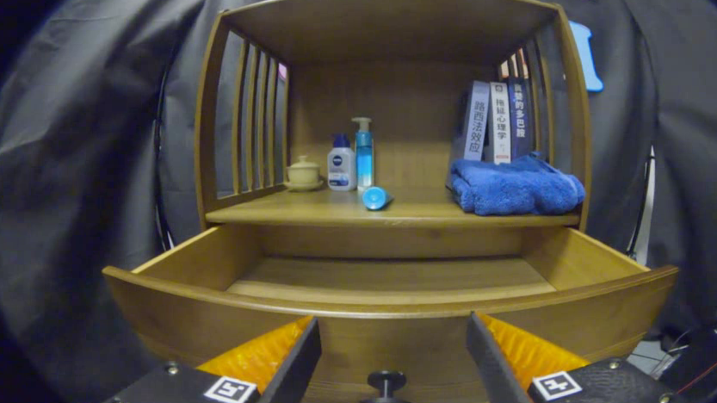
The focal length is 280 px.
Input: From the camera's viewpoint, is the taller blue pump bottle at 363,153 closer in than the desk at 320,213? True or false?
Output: False.
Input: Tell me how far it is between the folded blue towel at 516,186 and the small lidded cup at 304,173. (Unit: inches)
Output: The direct distance between the folded blue towel at 516,186 and the small lidded cup at 304,173 works out to 17.4 in.
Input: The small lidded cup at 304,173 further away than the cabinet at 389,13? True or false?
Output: True.
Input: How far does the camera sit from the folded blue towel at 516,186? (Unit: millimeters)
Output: The folded blue towel at 516,186 is at a depth of 307 mm.
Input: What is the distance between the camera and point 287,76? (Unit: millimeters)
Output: The camera sees point 287,76 at a depth of 655 mm.
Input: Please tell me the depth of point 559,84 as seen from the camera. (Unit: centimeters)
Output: Point 559,84 lies at roughly 58.8 cm from the camera.
